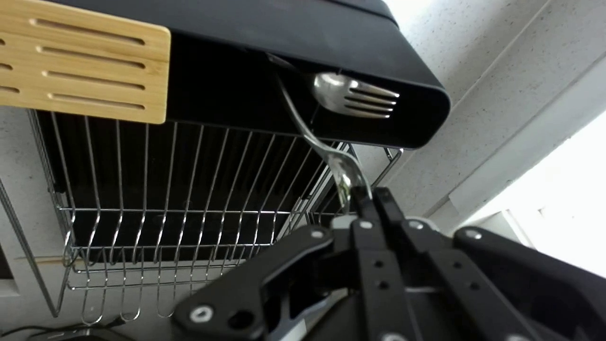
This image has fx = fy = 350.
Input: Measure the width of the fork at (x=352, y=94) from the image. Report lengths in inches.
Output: 1.0 in
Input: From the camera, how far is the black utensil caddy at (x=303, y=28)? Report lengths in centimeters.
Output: 22.7 cm
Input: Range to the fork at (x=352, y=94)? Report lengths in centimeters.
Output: 22.0 cm
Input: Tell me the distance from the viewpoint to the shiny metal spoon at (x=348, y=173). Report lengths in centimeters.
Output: 16.3 cm
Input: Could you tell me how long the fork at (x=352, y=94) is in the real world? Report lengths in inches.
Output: 2.3 in
